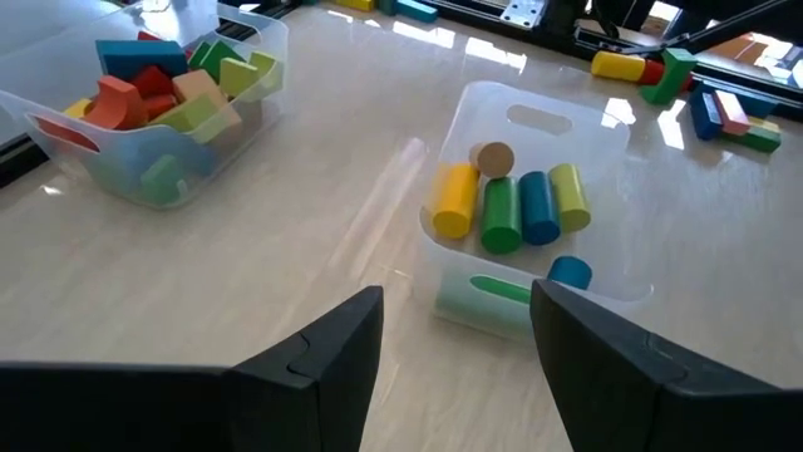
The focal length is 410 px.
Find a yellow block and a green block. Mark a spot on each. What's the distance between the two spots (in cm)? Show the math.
Yellow block: pixel (617, 67), depth: about 54.4 cm
Green block: pixel (659, 94), depth: about 52.0 cm
Difference in the image plane: about 6.1 cm
Depth difference = 54.4 - 52.0 = 2.4 cm
Total distance = sqrt(difference in the image plane^2 + depth difference^2) = sqrt(6.1^2 + 2.4^2) = 6.6 cm
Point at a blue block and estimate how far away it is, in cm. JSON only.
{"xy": [127, 57], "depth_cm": 32.6}
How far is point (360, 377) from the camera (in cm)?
7.9
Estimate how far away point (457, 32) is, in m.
0.592
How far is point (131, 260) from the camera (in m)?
0.284
